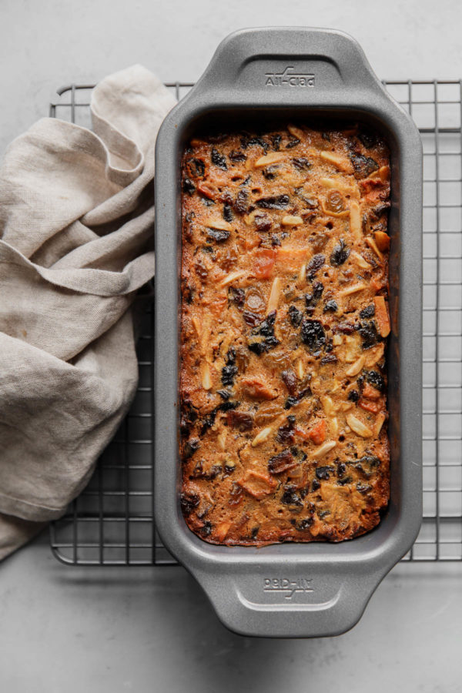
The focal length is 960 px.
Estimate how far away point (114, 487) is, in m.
0.569
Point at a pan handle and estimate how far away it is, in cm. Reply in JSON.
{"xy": [286, 68], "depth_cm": 48.4}
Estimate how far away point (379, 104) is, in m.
0.488
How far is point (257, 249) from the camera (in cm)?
50.8
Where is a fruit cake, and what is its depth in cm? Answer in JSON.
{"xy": [284, 333], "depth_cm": 50.8}
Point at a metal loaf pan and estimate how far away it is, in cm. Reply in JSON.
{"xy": [372, 554], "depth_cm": 49.2}
